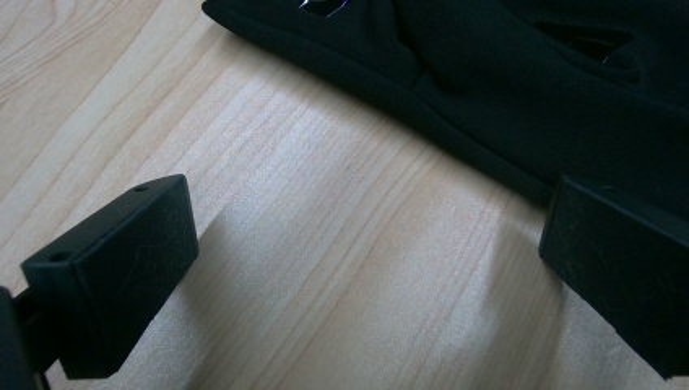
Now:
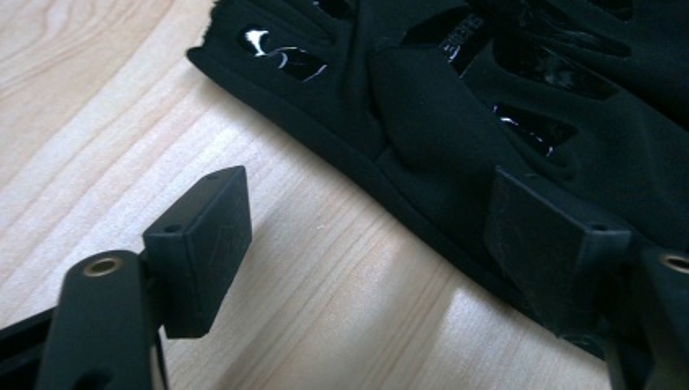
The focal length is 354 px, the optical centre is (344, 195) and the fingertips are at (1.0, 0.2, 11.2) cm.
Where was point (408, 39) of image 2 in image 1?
out of view
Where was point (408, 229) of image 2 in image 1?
[456, 158]
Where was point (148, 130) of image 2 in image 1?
[163, 100]
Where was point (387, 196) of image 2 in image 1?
[430, 125]
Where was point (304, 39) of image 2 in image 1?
out of view
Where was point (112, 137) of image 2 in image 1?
[128, 110]
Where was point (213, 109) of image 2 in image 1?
[233, 65]
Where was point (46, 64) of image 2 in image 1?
[58, 49]
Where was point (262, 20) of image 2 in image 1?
out of view
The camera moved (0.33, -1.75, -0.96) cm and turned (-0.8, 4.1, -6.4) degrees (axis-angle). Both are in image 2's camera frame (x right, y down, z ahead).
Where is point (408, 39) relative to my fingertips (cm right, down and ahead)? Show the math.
Match in image 1: out of view, so can't triangulate
Depth by eye ≈ 13.0 cm
Right of the camera = (x - centre x) * depth / focal length = (408 - 344) * 13.0 / 354 = 2.4 cm
Down from the camera = (y - centre y) * depth / focal length = (39 - 195) * 13.0 / 354 = -5.7 cm
Offset = (right, down, depth) - fingertips = (2.4, -5.7, 13.0) - (1.0, 0.2, 11.2) = (1.4, -5.9, 1.8) cm
Between the fingers? no
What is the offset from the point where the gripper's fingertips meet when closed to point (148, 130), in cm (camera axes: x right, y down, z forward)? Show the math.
Match in image 1: (163, 100)
Lens distortion: small
Without the rotation = (163, 100) rotated by (0.8, -4.1, 6.4) degrees = (142, 69)
Disparity in y = 69 - 130 = -61 px
Pixels from centre = 69 - 195 = -126 px
Depth = (focal length * move down - pixels from centre * move ahead) / disparity = (354 * (-1.75) - (-126) * (-0.96)) / (-61) = (-619.5 - 120.96) / (-61) = -740.46 / (-61) = 12.1 cm
Right of the camera = (x - centre x) * depth / focal length = (148 - 344) * 12.1 / 354 = -6.7 cm
Down from the camera = (y - centre y) * depth / focal length = (130 - 195) * 12.1 / 354 = -2.2 cm
Offset = (right, down, depth) - fingertips = (-6.7, -2.2, 12.1) - (1.0, 0.2, 11.2) = (-7.7, -2.4, 0.9) cm
Between the fingers? no
